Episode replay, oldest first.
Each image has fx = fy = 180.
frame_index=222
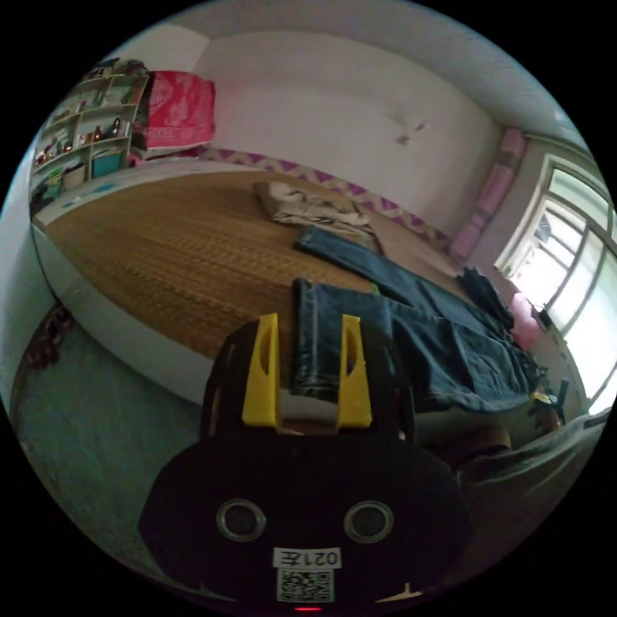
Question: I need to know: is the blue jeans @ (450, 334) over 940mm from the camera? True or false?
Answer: false

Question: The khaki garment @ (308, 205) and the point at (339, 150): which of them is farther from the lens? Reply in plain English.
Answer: Between the khaki garment @ (308, 205) and the point at (339, 150), the object deeper in the scene is the point at (339, 150).

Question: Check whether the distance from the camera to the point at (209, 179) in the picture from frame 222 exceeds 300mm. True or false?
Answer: true

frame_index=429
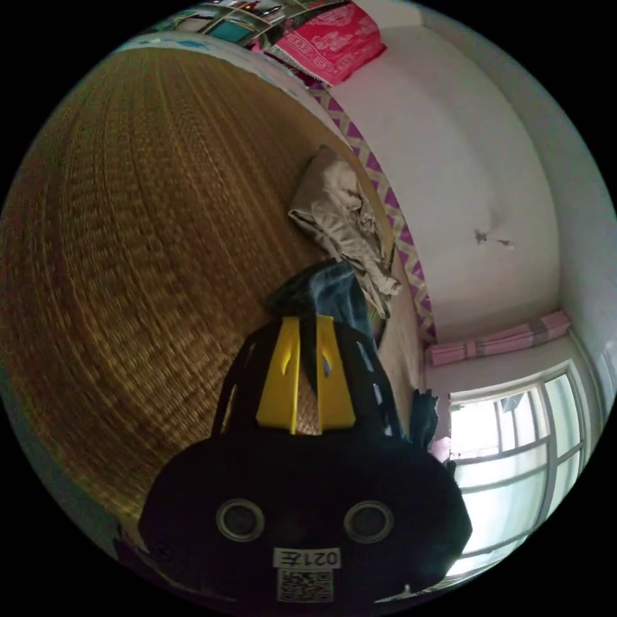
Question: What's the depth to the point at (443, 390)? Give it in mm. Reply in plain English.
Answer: The distance from the camera to the point at (443, 390) is 1799mm.

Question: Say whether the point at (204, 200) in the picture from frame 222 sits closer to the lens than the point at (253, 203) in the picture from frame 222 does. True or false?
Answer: true

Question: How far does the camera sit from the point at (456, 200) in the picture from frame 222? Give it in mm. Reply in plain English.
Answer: The camera sees the point at (456, 200) in the picture from frame 222 at a depth of 1688mm.

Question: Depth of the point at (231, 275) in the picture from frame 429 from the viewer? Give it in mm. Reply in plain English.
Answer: Seen from the camera, the point at (231, 275) in the picture from frame 429 lies at a depth of 181mm.

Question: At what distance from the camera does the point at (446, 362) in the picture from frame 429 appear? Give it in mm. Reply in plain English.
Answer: The depth of the point at (446, 362) in the picture from frame 429 is 1998mm.

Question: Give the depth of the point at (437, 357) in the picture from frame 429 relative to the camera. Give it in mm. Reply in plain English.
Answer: Measured from the camera, the point at (437, 357) in the picture from frame 429 is 2063mm away.

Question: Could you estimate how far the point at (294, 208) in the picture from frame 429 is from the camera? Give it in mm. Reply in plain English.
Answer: The point at (294, 208) in the picture from frame 429 sits 274mm from the camera.

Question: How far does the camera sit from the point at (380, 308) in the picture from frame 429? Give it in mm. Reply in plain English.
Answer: Measured from the camera, the point at (380, 308) in the picture from frame 429 is 539mm away.

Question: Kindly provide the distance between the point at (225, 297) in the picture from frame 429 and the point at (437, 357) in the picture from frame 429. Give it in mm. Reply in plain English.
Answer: The distance of the point at (225, 297) in the picture from frame 429 from the point at (437, 357) in the picture from frame 429 is about 2653mm.

